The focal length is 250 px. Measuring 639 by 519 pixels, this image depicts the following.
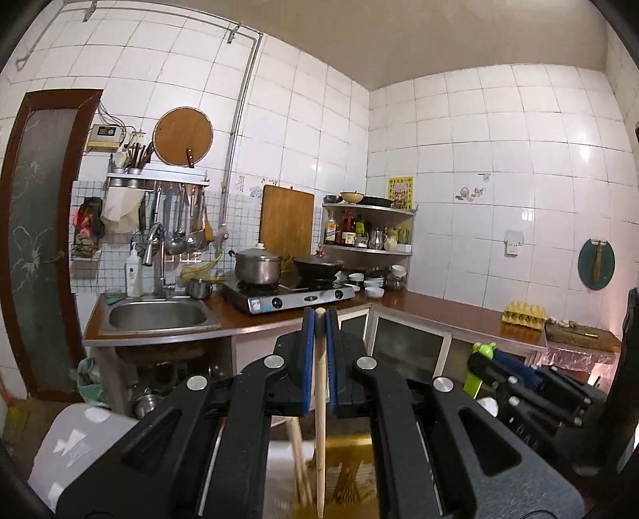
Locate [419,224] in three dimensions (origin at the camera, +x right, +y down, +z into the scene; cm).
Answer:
(81.3, -24.5, 188.2)

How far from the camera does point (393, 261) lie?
2.02 meters

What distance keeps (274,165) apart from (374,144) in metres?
1.13

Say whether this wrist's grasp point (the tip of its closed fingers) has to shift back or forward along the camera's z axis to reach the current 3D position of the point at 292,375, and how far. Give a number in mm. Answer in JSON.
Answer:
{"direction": "back", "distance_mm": 57}

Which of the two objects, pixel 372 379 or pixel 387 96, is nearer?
pixel 372 379

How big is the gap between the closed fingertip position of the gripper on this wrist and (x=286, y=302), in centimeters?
106.3

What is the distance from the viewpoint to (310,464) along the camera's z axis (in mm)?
229

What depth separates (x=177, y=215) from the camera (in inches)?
46.39

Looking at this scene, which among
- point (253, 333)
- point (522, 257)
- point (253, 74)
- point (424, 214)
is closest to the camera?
point (253, 333)

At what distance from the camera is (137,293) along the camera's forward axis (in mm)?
1043

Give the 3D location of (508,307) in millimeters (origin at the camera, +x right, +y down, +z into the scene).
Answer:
(1157, 324, 1162)

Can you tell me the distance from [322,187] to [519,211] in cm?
152.2

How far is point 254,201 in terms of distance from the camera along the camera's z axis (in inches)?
60.73

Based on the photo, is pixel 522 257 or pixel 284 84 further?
pixel 284 84

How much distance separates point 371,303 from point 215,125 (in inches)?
58.39

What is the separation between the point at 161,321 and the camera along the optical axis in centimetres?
84.2

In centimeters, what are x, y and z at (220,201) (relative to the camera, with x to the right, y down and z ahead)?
(-59.5, -31.8, 137.9)

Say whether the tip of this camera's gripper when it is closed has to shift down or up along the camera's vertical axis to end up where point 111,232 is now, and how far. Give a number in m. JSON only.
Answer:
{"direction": "up", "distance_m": 0.150}

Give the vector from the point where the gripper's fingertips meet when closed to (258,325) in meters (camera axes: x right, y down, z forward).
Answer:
(-0.253, 0.263, 0.858)

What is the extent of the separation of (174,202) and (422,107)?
6.867 feet

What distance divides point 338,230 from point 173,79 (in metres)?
1.64

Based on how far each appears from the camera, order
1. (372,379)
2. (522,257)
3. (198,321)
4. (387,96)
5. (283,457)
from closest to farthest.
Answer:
1. (372,379)
2. (283,457)
3. (198,321)
4. (522,257)
5. (387,96)

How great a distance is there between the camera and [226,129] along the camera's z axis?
1.33m

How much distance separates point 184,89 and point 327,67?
1.34 meters

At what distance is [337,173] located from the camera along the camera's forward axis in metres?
2.02

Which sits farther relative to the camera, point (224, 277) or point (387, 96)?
point (387, 96)

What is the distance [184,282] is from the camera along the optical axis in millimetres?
1226
